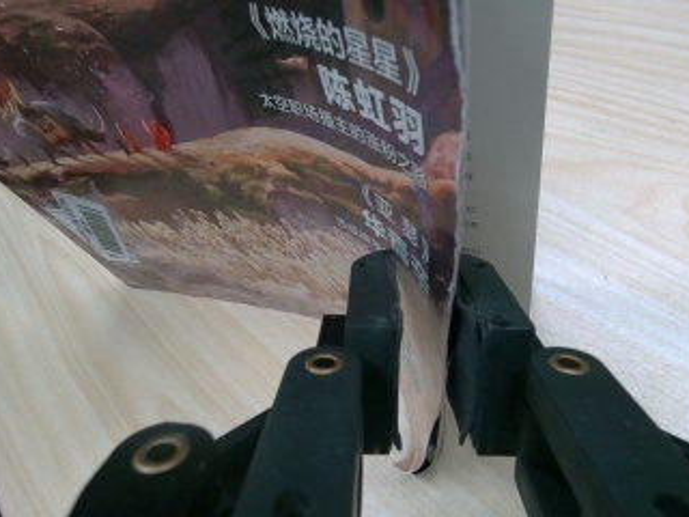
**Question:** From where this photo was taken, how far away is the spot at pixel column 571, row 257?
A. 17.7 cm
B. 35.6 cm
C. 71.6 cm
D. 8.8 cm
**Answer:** A. 17.7 cm

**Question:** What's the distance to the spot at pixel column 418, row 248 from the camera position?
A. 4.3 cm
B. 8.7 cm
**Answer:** B. 8.7 cm

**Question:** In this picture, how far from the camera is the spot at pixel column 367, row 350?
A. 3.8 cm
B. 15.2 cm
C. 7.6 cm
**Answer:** C. 7.6 cm

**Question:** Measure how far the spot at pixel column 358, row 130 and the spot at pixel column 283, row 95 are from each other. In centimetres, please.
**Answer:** 1.6 cm

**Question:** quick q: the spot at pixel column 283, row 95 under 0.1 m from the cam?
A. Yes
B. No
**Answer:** A. Yes

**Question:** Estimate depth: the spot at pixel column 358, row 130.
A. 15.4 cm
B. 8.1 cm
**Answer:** B. 8.1 cm

